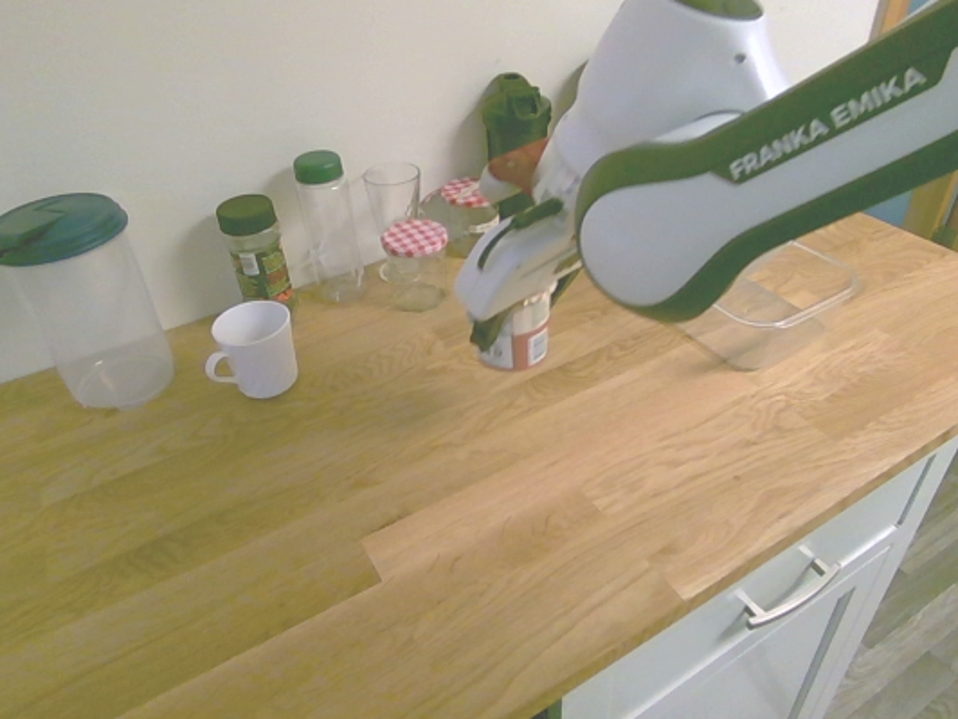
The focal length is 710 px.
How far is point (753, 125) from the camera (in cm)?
31.3
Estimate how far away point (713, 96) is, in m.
0.41
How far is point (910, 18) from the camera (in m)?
0.28
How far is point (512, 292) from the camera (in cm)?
53.2
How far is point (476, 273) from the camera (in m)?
0.51
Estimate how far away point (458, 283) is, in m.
0.53
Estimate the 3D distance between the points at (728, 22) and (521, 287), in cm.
22.5
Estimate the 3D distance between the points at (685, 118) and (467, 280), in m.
0.18
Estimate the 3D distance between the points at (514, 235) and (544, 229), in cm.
4.2
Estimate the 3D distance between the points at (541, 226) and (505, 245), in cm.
3.7
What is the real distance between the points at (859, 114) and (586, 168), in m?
0.20
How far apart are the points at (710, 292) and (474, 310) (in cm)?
20.5
